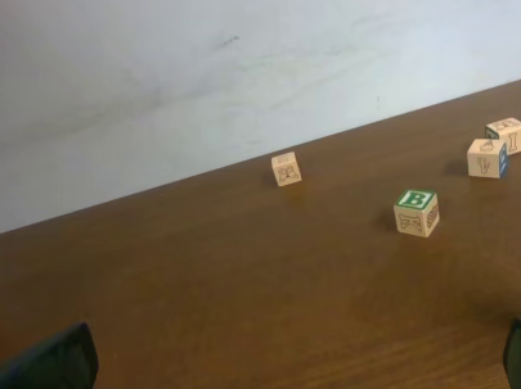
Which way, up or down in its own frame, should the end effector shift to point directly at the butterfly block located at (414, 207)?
down
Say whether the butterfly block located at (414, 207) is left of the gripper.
no
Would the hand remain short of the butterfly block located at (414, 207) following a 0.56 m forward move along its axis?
no
